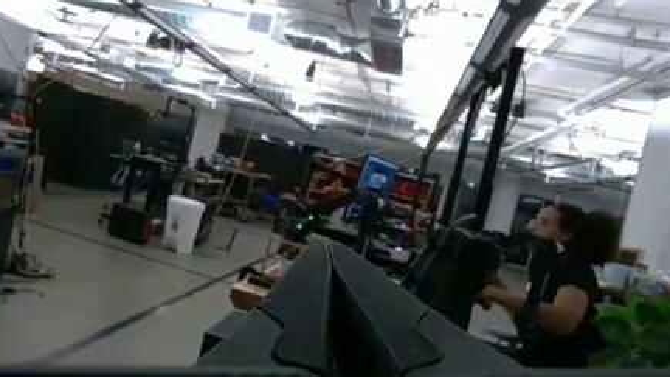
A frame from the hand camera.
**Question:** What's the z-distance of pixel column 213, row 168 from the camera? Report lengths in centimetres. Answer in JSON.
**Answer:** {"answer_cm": 565}

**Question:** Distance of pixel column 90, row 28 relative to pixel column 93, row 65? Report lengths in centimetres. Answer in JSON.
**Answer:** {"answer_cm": 41}

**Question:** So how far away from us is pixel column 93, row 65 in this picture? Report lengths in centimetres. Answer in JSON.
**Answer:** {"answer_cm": 545}

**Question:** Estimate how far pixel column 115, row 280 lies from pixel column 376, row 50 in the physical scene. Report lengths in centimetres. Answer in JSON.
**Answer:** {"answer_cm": 326}

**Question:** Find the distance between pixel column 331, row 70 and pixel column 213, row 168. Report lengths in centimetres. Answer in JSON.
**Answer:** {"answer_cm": 172}

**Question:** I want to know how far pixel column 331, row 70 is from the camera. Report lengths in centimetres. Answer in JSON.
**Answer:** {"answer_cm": 550}

